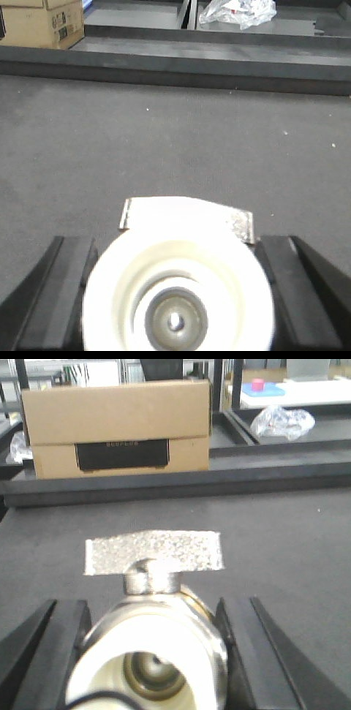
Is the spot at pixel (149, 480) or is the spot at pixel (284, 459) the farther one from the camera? spot at pixel (284, 459)
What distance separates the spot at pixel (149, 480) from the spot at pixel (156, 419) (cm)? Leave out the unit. 16.0
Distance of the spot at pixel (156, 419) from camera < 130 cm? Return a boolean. true
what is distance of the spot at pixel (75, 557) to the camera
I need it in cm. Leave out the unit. 77.2
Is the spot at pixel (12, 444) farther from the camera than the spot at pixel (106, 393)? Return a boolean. true
